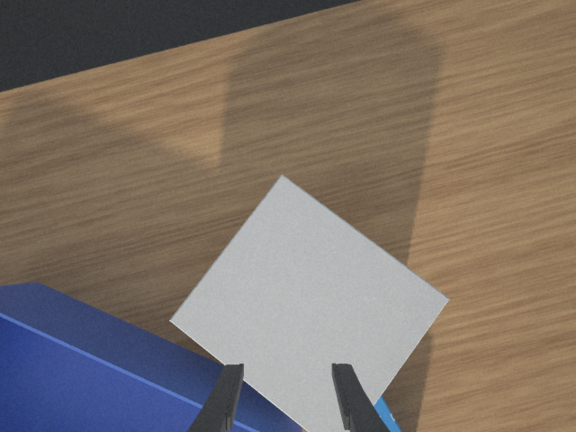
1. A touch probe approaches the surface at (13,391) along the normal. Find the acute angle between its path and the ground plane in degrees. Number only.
90
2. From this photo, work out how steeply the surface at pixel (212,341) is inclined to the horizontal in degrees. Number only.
0
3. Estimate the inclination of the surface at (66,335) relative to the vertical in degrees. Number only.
0
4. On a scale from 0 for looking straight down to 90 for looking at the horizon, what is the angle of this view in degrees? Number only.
6
